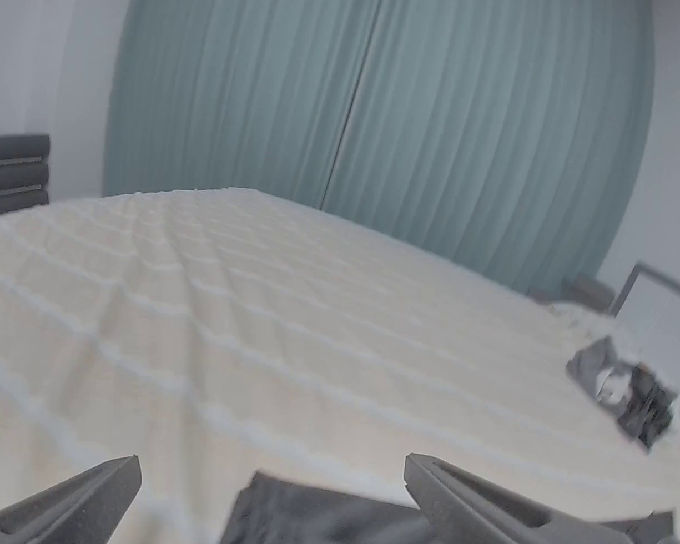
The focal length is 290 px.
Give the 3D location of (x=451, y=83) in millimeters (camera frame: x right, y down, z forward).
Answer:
(609, -970, 1381)

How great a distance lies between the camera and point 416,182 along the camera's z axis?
5.096 ft

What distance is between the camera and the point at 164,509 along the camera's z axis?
0.307 feet

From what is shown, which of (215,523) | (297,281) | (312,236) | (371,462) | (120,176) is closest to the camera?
(215,523)

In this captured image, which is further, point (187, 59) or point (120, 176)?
point (120, 176)

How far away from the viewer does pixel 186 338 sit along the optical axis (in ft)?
0.707

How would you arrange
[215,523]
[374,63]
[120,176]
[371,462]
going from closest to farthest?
1. [215,523]
2. [371,462]
3. [374,63]
4. [120,176]

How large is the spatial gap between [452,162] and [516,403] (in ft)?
4.661

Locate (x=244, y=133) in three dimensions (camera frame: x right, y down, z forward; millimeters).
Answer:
(-511, -815, 1548)

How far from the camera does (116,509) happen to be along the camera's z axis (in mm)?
49

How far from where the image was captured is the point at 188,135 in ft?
5.132

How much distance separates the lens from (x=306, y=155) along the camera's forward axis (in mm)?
1561

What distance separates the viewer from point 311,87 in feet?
4.760

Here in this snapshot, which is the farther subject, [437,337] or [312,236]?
[312,236]

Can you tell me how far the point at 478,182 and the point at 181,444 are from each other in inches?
67.62

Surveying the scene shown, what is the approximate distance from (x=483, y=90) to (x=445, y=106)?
22.9 cm

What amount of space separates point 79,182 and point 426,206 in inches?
88.70

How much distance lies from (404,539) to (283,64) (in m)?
1.849

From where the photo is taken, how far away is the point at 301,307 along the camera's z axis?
0.360m

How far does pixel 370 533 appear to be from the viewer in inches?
4.61

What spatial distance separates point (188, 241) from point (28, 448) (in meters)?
0.389

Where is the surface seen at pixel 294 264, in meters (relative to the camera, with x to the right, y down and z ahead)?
(-0.078, -0.014, 0.496)

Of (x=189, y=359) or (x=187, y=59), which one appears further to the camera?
(x=187, y=59)
